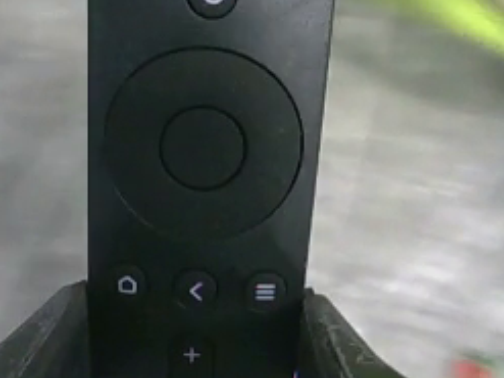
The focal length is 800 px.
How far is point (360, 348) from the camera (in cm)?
11.5
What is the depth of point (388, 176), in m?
0.362
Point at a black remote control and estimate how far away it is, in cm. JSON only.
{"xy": [209, 13], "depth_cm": 12.3}
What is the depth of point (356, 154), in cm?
34.7
